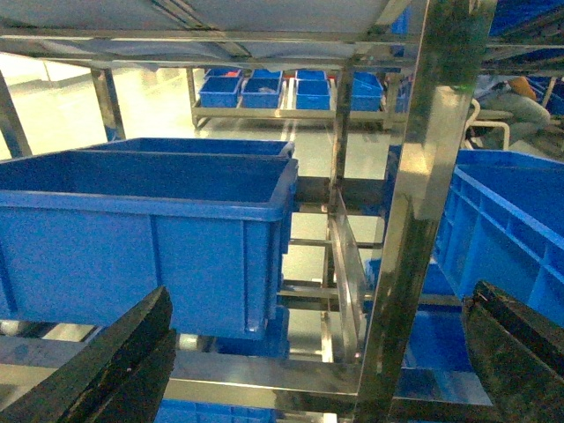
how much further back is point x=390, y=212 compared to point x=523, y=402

~18.9 cm

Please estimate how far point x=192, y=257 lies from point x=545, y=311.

~35.1 cm

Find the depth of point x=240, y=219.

~37.2 cm

